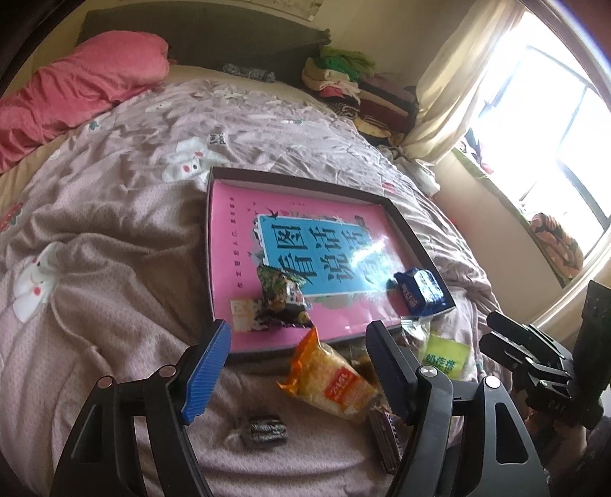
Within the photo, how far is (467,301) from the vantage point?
1.210ft

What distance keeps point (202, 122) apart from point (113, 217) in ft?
1.14

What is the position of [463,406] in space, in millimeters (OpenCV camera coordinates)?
(58, 52, 57)

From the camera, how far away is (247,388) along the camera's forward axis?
145 millimetres

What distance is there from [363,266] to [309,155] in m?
0.32

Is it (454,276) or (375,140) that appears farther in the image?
(375,140)

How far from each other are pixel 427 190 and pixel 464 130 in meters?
0.59

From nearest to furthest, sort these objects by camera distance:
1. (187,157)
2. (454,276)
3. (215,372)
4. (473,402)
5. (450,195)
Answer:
(473,402) < (215,372) < (187,157) < (454,276) < (450,195)

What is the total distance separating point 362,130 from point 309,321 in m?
1.75

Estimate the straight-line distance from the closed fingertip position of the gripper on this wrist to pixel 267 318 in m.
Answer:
0.05

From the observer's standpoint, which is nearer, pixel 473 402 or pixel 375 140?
pixel 473 402

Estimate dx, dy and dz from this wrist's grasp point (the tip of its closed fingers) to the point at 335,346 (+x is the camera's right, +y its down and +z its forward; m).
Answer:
(0.029, 0.036, 0.056)

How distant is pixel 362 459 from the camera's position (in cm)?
14.1

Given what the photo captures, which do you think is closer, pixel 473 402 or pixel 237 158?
pixel 473 402

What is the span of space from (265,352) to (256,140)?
17.07 inches

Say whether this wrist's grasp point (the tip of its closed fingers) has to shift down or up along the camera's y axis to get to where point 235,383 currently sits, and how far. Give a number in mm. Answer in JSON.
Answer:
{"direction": "down", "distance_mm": 49}

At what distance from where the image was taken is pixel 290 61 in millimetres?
1389

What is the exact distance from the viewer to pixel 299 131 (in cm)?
60.0

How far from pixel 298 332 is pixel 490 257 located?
1730 mm

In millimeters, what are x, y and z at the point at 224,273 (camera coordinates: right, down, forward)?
(-71, 11, 211)

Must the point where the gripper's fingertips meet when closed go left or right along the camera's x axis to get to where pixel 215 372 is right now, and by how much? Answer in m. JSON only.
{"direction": "left", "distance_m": 0.036}

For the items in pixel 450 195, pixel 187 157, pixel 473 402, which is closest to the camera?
pixel 473 402

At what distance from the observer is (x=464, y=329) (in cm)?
29.0

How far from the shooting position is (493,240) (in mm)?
1257

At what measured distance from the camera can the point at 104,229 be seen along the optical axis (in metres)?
0.16

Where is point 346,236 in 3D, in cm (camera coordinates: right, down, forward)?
(6.3, -3.4, 31.7)

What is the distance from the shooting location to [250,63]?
1.30 meters
